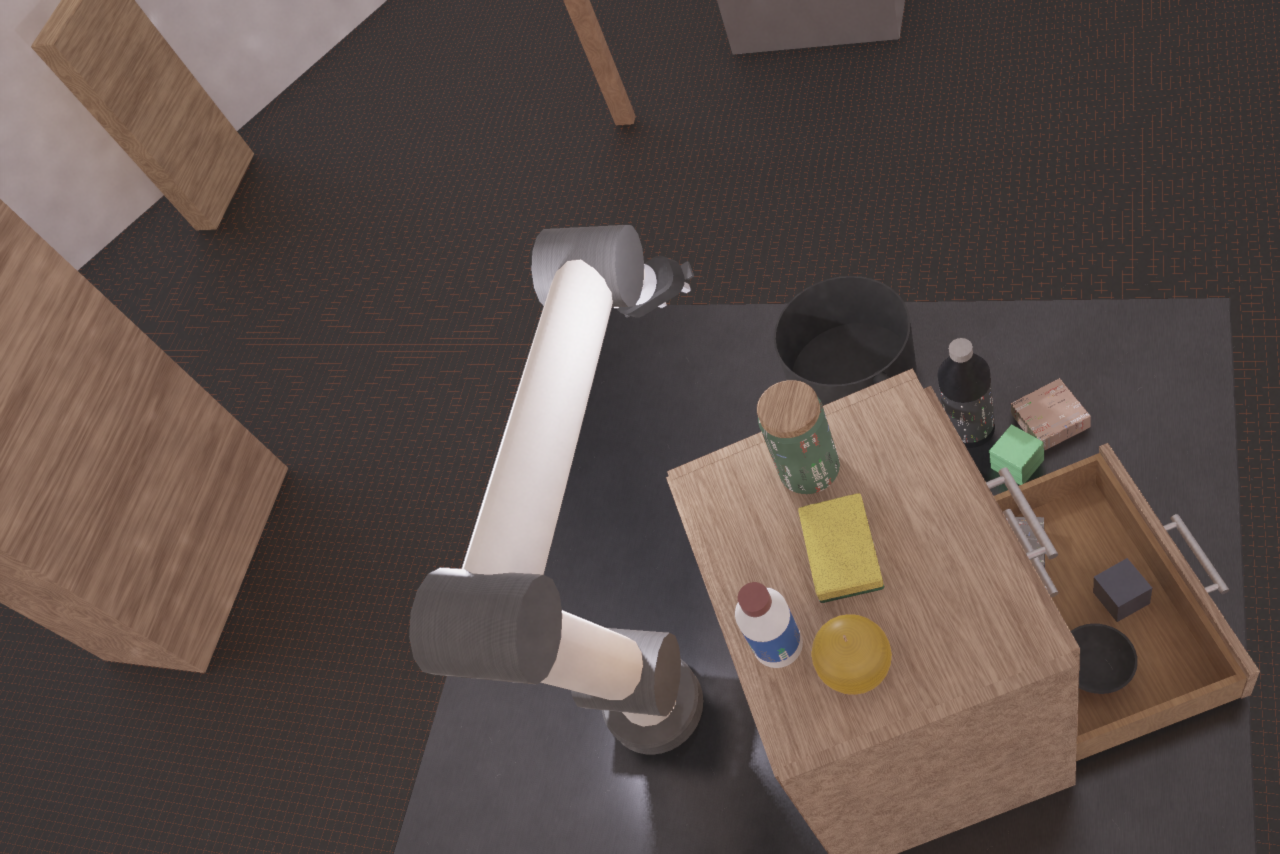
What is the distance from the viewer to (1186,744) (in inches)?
54.57

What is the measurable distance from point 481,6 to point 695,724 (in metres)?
3.397

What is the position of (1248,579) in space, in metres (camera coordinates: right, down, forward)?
(1.249, 0.313, 2.396)

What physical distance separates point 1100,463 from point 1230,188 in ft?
5.783

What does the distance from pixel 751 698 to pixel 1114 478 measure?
64.3 centimetres

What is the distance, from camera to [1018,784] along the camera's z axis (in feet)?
4.365

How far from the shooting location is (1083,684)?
143.0 centimetres

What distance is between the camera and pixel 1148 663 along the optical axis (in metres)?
1.432

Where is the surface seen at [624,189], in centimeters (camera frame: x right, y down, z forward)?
(-4.7, -72.1, 354.5)

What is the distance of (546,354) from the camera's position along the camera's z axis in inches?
52.75

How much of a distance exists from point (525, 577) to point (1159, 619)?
835mm

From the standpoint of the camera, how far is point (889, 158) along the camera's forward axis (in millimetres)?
3297

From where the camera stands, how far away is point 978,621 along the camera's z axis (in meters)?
1.130

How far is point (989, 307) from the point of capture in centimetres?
179.5

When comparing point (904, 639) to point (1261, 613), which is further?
point (1261, 613)

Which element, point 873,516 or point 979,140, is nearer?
point 873,516

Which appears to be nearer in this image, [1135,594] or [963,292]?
[1135,594]
